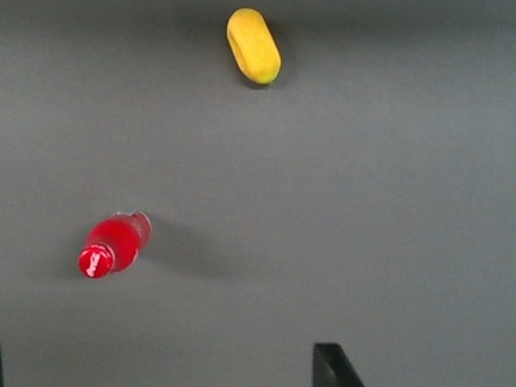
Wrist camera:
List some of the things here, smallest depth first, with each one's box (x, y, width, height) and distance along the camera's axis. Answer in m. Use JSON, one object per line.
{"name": "red bottle", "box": [79, 212, 73, 67], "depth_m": 0.503}
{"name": "yellow plastic object", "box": [227, 8, 54, 77], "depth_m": 0.569}

